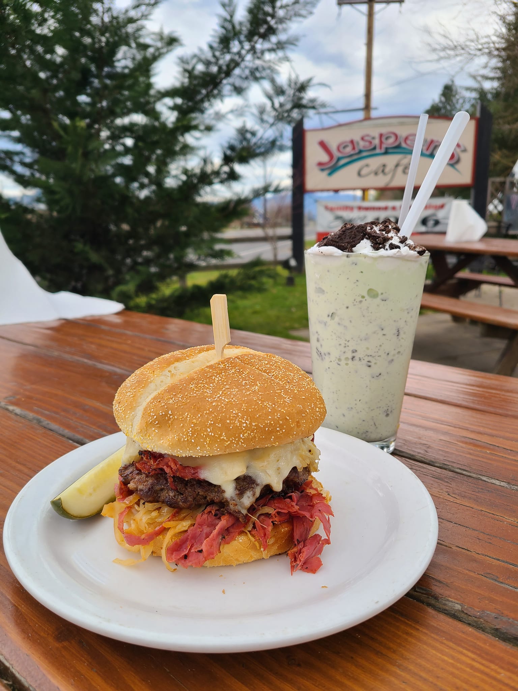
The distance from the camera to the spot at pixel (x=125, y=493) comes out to 15.3 in.
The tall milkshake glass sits 17.5 in from the camera.
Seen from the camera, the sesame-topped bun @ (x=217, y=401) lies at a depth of 14.2 in.
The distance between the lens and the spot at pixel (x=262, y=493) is 15.0 in.
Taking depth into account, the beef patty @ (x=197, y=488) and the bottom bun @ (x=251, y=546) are 1.8 in apart.
